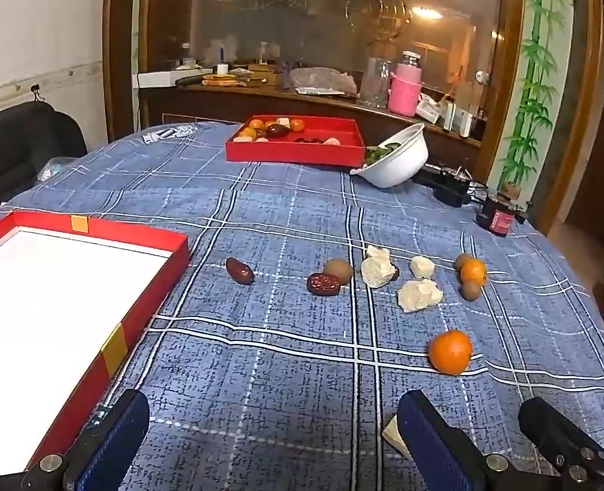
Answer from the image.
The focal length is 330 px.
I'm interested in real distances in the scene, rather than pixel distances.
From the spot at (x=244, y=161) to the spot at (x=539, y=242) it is 516 mm.
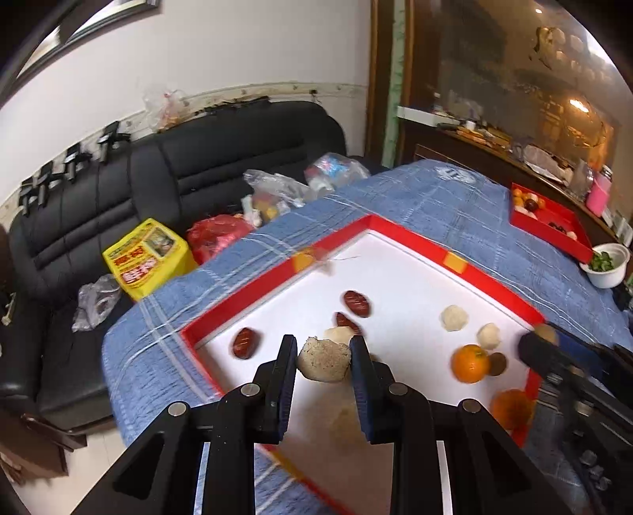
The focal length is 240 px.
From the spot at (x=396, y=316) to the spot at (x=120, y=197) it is 1019 mm.
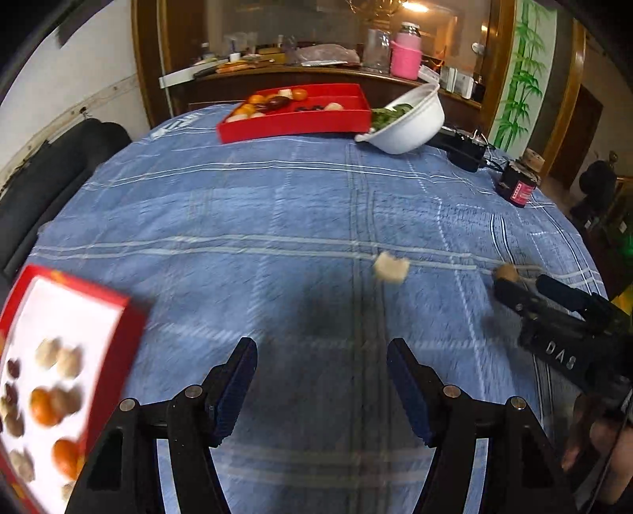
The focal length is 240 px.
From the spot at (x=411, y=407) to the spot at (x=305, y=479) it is 73 mm.
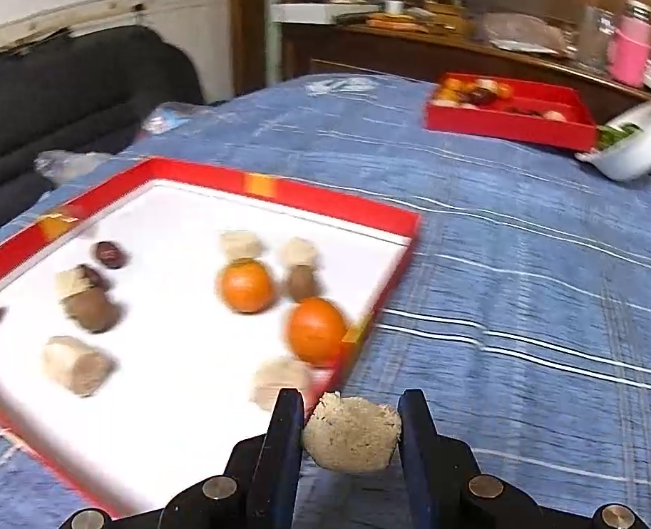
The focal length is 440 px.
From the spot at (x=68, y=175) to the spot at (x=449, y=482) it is 1003 mm.
